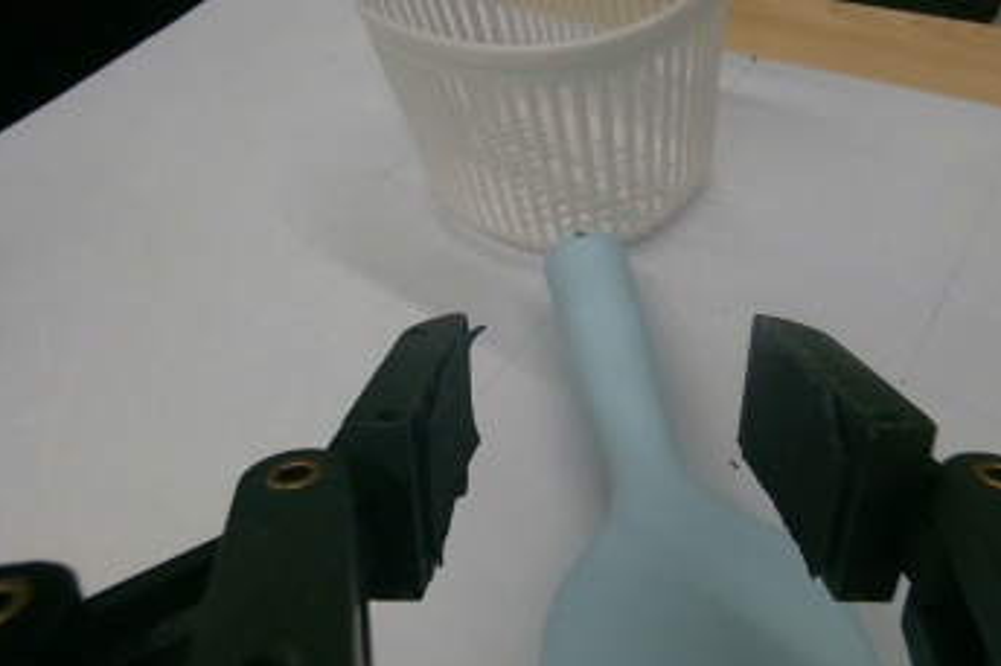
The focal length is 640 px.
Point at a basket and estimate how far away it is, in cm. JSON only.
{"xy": [557, 91], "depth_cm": 18.3}
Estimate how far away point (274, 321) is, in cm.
26.2
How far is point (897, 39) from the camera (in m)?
0.33
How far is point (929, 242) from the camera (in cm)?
23.1
